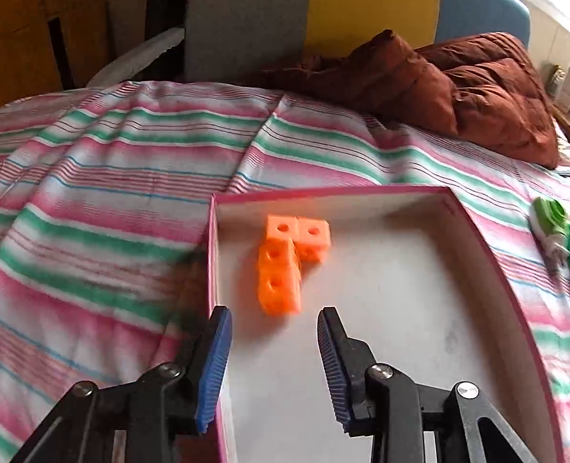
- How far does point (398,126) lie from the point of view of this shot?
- 0.320 meters.
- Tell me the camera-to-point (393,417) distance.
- 0.057 meters.
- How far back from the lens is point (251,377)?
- 0.141 meters.
